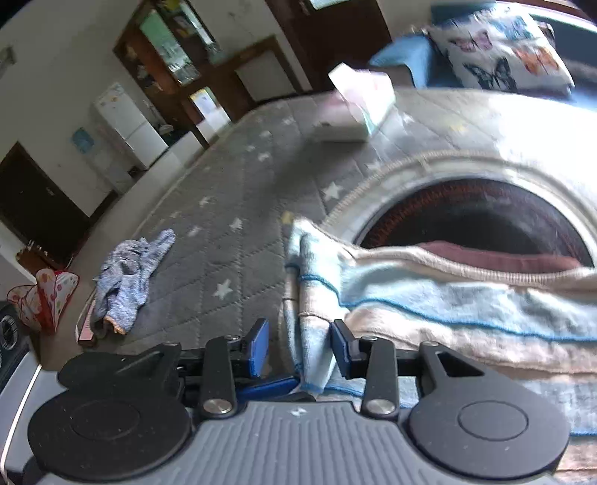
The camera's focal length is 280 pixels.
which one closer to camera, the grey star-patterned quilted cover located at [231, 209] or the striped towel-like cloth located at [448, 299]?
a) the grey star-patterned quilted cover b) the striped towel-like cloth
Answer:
b) the striped towel-like cloth
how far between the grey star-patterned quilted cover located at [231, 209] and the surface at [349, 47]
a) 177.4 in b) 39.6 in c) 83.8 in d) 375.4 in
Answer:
c) 83.8 in
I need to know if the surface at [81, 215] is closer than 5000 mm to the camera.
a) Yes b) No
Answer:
a) Yes
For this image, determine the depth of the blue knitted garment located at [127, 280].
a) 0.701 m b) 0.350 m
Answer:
b) 0.350 m
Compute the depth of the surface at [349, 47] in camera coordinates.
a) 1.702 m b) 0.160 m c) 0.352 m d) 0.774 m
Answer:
a) 1.702 m
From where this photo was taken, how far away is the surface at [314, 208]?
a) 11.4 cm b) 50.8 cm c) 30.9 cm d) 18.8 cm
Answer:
c) 30.9 cm
